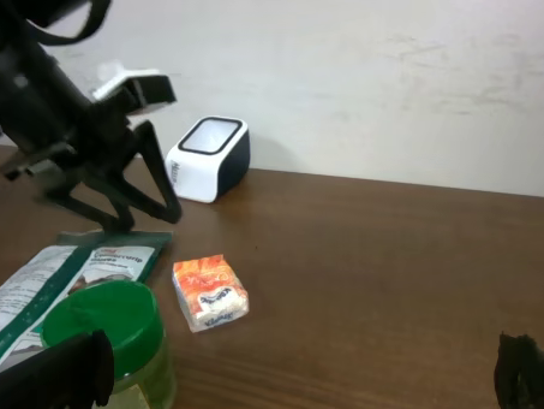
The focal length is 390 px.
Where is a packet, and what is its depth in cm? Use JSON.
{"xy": [213, 294], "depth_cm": 33.8}
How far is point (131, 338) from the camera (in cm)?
22.0
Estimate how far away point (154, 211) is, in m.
0.294
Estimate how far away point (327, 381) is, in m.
0.291
